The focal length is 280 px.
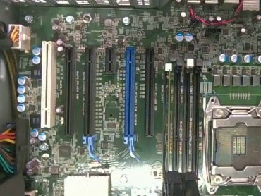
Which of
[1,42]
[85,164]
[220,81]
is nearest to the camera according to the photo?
[1,42]

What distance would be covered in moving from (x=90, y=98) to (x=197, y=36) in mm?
128

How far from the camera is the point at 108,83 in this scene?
0.973ft

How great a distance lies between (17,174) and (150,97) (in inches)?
5.66

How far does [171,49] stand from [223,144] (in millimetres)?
114

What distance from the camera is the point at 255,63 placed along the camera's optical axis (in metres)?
0.282

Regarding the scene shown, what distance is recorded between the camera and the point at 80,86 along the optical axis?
0.982 feet

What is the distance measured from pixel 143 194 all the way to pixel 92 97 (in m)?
0.115

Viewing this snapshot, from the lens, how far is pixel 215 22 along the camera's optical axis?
0.919ft

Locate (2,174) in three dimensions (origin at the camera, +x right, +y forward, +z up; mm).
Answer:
(-117, 279, -70)

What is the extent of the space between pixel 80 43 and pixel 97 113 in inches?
2.97

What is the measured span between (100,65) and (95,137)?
0.244 feet

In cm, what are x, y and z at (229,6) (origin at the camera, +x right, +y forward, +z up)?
(10.1, 26.8, 9.3)

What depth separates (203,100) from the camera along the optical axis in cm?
28.8

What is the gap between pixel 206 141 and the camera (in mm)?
288

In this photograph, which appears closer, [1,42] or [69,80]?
[1,42]

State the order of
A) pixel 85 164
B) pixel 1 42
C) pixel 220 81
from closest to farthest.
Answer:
1. pixel 1 42
2. pixel 220 81
3. pixel 85 164

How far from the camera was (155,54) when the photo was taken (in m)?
0.290

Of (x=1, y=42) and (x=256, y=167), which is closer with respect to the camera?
(x=1, y=42)

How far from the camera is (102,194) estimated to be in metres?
0.297

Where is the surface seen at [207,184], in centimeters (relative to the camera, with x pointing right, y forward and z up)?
(8.2, 29.4, -9.2)

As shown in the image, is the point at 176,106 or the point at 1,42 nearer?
the point at 1,42

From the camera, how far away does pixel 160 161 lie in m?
0.297
